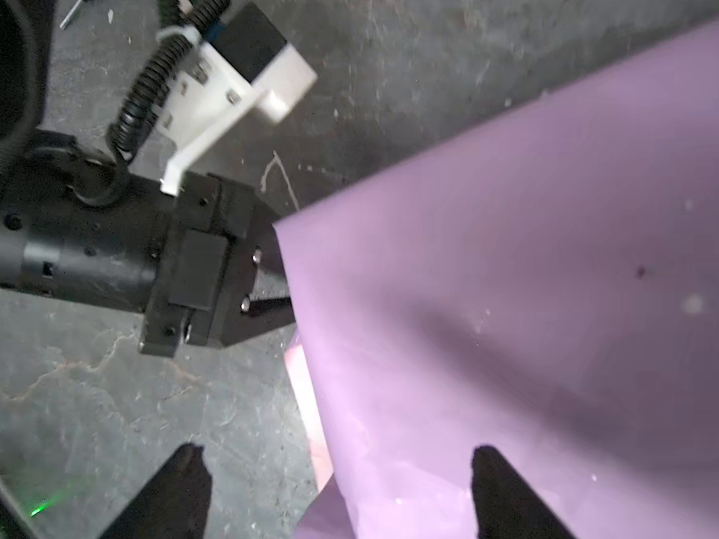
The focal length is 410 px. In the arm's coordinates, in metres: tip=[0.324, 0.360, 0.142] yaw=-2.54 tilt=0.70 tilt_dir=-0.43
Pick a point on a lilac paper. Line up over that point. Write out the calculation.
Lilac paper: at (640, 288)
Where the gripper would land: (392, 404)
Offset right in the picture: about 0.074 m
Offset up in the picture: about 0.037 m
Picture right, in the arm's axes = (cos(yaw), sin(yaw)) = (cos(-2.54), sin(-2.54)) = (-0.824, -0.566)
Picture up, in the arm's axes = (-sin(yaw), cos(yaw)) = (0.566, -0.824)
Move = offset right * picture right + offset up * picture up = 0.074 * (-0.824, -0.566) + 0.037 * (0.566, -0.824) = (-0.040, -0.072) m
New position = tip + move = (0.324, 0.360) + (-0.040, -0.072) = (0.284, 0.288) m
Length of the move = sqrt((-0.040)^2 + (-0.072)^2) = 0.082 m
Lined up to begin with (within 0.02 m)? 0.082 >= 0.02, so no
